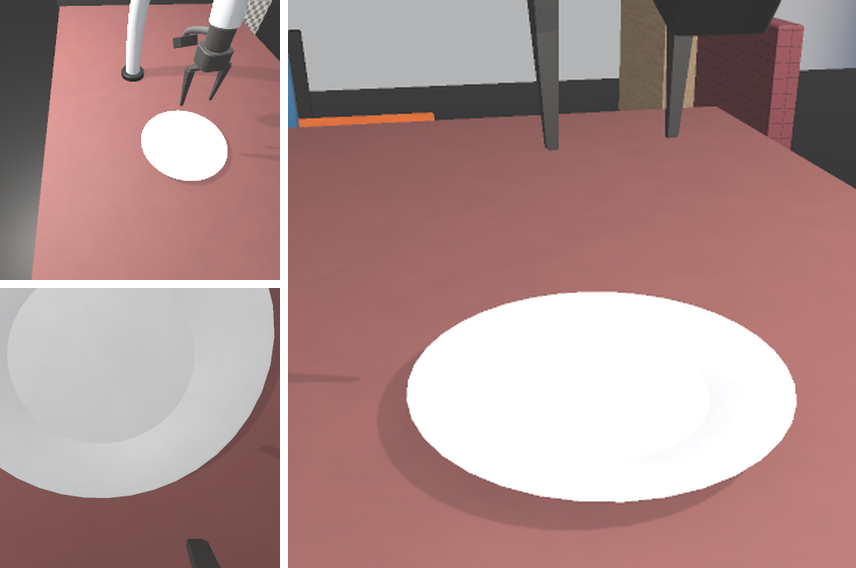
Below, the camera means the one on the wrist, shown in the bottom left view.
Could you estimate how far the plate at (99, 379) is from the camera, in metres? Roughly 0.277 m
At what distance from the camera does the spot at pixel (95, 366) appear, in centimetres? Roughly 27.1 cm
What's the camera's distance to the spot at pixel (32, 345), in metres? Roughly 0.255 m
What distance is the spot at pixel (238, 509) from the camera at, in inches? Roughly 15.0 in
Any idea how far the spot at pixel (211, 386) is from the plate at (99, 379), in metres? Roughly 0.092 m
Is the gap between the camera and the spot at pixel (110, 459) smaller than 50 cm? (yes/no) Yes
